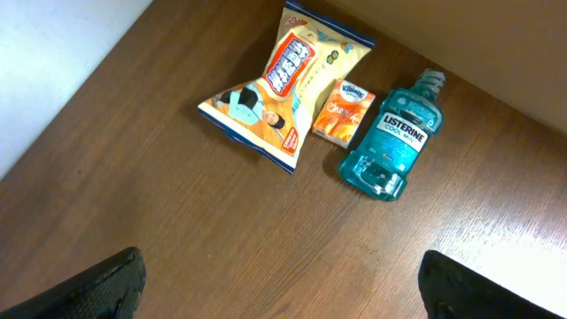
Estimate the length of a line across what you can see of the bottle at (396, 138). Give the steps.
Actual span ~ 17.6 cm
Edge pixels: (364, 190), (438, 71)
Span in the image = sqrt((438 - 364)**2 + (190 - 71)**2) = 140 px
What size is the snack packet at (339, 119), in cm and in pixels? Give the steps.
Actual span ~ 7.8 cm
Edge pixels: (329, 139), (357, 86)
Span in the image = sqrt((357 - 329)**2 + (139 - 86)**2) = 60 px
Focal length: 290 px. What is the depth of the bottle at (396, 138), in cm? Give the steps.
Distance from the camera = focal length * actual span / span in the image = 290 * 17.6 / 140 = 36.5 cm
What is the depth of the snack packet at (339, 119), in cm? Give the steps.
Distance from the camera = focal length * actual span / span in the image = 290 * 7.8 / 60 = 37.7 cm
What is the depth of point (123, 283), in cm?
8.3
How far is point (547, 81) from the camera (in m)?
0.325
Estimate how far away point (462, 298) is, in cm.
7.4
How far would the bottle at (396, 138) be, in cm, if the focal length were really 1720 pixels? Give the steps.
Distance from the camera = focal length * actual span / span in the image = 1720 * 17.6 / 140 = 216.2 cm
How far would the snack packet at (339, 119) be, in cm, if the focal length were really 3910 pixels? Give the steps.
Distance from the camera = focal length * actual span / span in the image = 3910 * 7.8 / 60 = 508.3 cm
